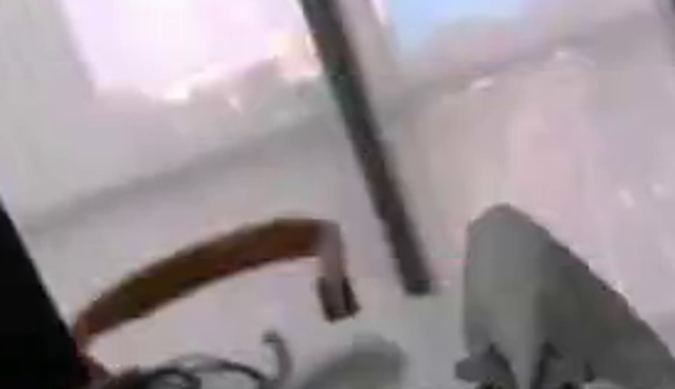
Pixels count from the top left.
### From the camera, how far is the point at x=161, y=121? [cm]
191.0 cm

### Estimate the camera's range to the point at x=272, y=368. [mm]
818 mm

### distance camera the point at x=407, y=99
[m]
1.757 m

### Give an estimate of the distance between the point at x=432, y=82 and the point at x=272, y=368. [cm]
103.6 cm

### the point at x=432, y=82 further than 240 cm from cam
No

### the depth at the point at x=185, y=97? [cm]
188.2 cm

